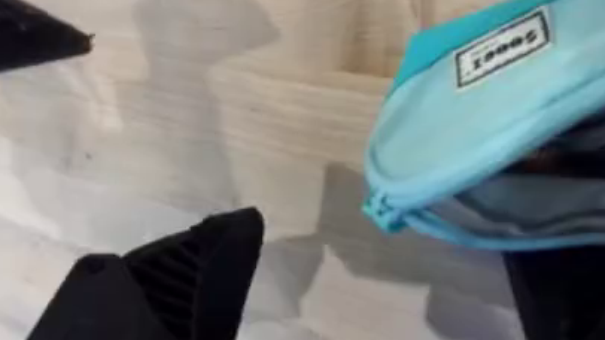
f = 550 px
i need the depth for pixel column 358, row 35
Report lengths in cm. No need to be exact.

25 centimetres.

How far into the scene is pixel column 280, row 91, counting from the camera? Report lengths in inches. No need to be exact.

Maybe 11 inches.

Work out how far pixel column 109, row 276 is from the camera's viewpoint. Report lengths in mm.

Somewhere near 146 millimetres.

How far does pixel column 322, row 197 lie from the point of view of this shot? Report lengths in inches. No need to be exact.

Close to 11 inches.

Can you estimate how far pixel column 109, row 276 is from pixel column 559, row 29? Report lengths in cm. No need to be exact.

Estimated: 16 centimetres.

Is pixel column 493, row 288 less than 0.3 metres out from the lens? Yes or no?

Yes.

